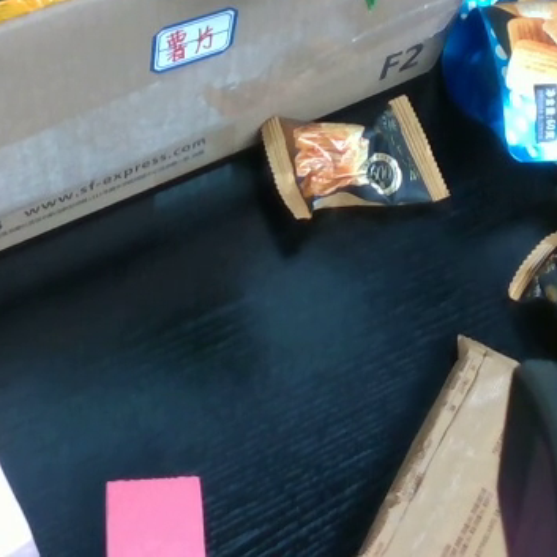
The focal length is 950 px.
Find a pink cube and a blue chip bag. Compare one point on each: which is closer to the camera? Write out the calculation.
Pink cube: pixel (155, 516), depth: about 36.9 cm
Blue chip bag: pixel (551, 24), depth: about 49.2 cm
Compare the depths: 36.9 < 49.2
Closer: pink cube
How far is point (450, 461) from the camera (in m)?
0.404
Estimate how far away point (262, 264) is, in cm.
47.0
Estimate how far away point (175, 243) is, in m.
0.473
